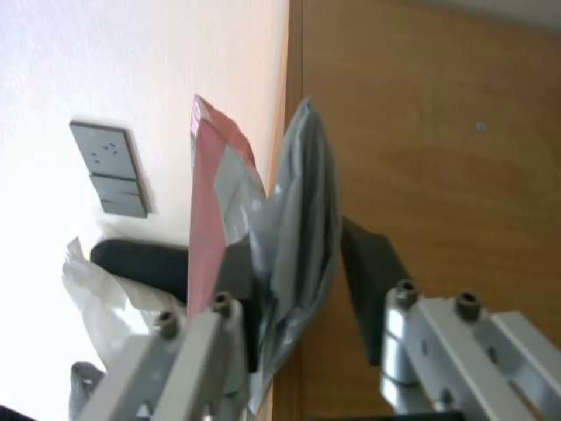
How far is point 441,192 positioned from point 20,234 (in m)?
0.846

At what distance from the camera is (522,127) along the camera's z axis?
0.233 metres

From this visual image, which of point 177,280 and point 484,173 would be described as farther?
point 177,280

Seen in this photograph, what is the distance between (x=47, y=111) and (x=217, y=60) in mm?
293

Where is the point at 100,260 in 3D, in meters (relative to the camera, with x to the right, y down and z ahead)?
(-0.410, 0.083, 0.641)

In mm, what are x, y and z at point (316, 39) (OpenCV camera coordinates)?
(31, -112, 246)

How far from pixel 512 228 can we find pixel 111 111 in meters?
0.505

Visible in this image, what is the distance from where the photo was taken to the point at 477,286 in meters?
0.154

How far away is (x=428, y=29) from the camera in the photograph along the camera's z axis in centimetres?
28.7

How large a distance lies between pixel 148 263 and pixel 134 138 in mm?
257

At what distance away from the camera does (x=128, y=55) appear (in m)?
0.383

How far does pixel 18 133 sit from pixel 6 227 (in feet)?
0.860

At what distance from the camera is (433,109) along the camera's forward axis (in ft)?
0.735

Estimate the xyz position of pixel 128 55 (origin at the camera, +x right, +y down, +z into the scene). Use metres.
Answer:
(-0.208, -0.159, 0.383)

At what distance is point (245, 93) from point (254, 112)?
0.088ft

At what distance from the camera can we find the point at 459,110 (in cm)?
23.0

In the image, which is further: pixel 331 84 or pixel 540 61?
pixel 540 61

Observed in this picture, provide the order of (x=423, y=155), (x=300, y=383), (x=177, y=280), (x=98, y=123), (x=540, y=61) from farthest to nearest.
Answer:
1. (x=177, y=280)
2. (x=98, y=123)
3. (x=540, y=61)
4. (x=423, y=155)
5. (x=300, y=383)

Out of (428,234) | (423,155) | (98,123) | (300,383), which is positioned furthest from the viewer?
(98,123)

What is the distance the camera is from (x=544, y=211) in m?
0.192

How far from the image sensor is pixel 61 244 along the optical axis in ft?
2.189

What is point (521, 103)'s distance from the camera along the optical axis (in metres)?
0.251

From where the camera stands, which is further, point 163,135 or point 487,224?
point 163,135
